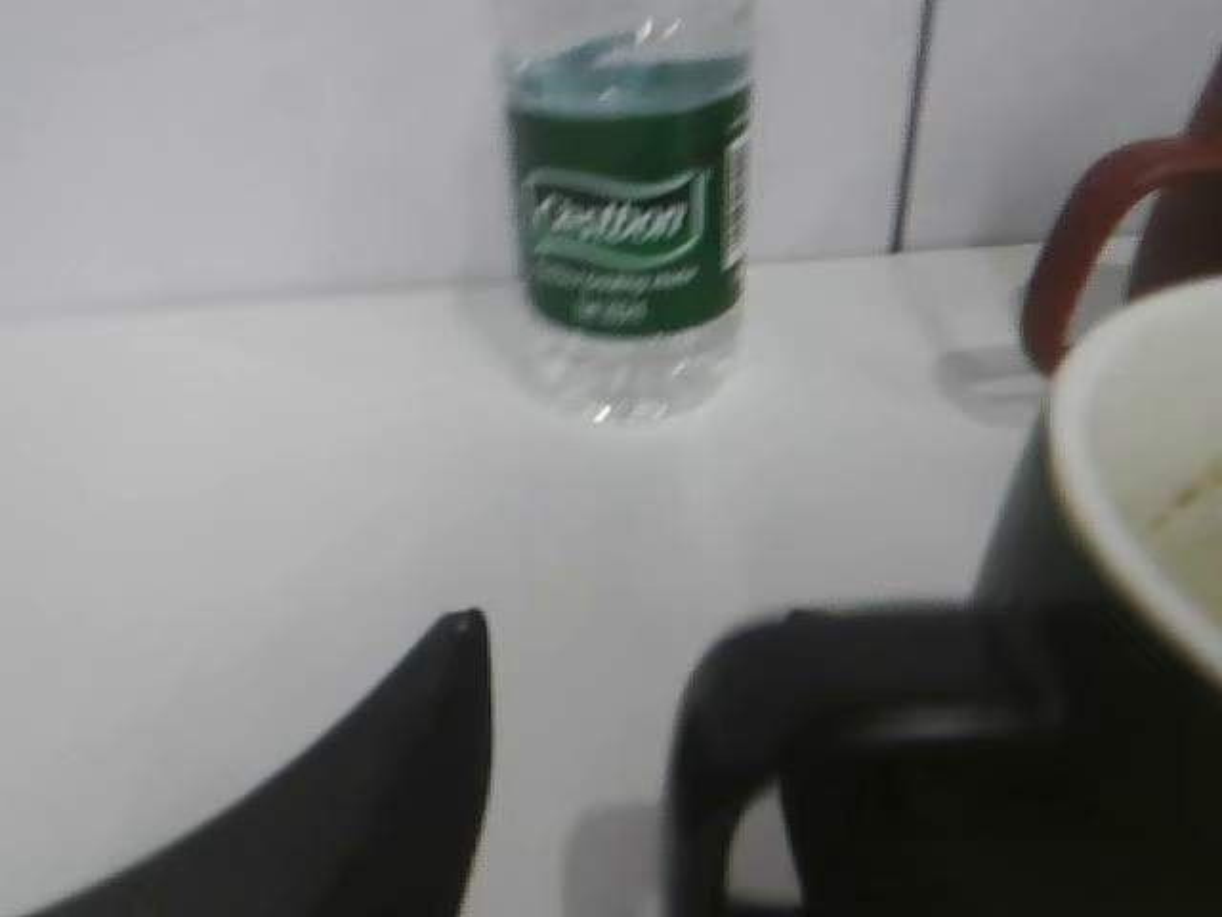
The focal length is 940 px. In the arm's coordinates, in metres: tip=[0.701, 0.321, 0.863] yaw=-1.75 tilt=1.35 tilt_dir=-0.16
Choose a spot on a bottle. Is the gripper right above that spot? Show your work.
Bottle: at (625, 90)
Spot straight below the gripper: (647, 885)
Error right in the picture: about 0.002 m
Error up in the picture: about 0.128 m
Picture right, in the arm's axes = (cos(yaw), sin(yaw)) = (cos(-1.75), sin(-1.75)) = (-0.178, -0.984)
Picture up, in the arm's axes = (-sin(yaw), cos(yaw)) = (0.984, -0.178)
Move = error right * picture right + error up * picture up = 0.002 * (-0.178, -0.984) + 0.128 * (0.984, -0.178) = (0.126, -0.025) m
Target = tip + move = (0.701, 0.321) + (0.126, -0.025) = (0.827, 0.296) m
Distance to move = sqrt(0.126^2 + (-0.025)^2) = 0.128 m
Lined up (within 0.02 m)? 0.128 >= 0.02, so no
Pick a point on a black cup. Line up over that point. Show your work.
Black cup: at (1007, 755)
Spot straight below the gripper: (647, 885)
Error right in the picture: about 0.030 m
Error up in the picture: about -0.034 m (as if seen from straight overhead; perspective puts the point's pixel above the landing spot)
Picture right, in the arm's axes = (cos(yaw), sin(yaw)) = (cos(-1.75), sin(-1.75)) = (-0.178, -0.984)
Picture up, in the arm's axes = (-sin(yaw), cos(yaw)) = (0.984, -0.178)
Move = error right * picture right + error up * picture up = 0.030 * (-0.178, -0.984) + (-0.034) * (0.984, -0.178) = (-0.039, -0.023) m
Target = tip + move = (0.701, 0.321) + (-0.039, -0.023) = (0.662, 0.298) m
Distance to move = sqrt((-0.039)^2 + (-0.023)^2) = 0.045 m
Lined up already (within 0.02 m)? 0.045 >= 0.02, so no
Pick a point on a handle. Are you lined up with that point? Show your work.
Handle: at (1131, 172)
Spot straight below the gripper: (647, 885)
Error right in the picture: about 0.106 m
Error up in the picture: about 0.114 m
Picture right, in the arm's axes = (cos(yaw), sin(yaw)) = (cos(-1.75), sin(-1.75)) = (-0.178, -0.984)
Picture up, in the arm's axes = (-sin(yaw), cos(yaw)) = (0.984, -0.178)
Move = error right * picture right + error up * picture up = 0.106 * (-0.178, -0.984) + 0.114 * (0.984, -0.178) = (0.093, -0.125) m
Target = tip + move = (0.701, 0.321) + (0.093, -0.125) = (0.794, 0.196) m
Distance to move = sqrt(0.093^2 + (-0.125)^2) = 0.156 m
Lined up (within 0.02 m)? 0.156 >= 0.02, so no
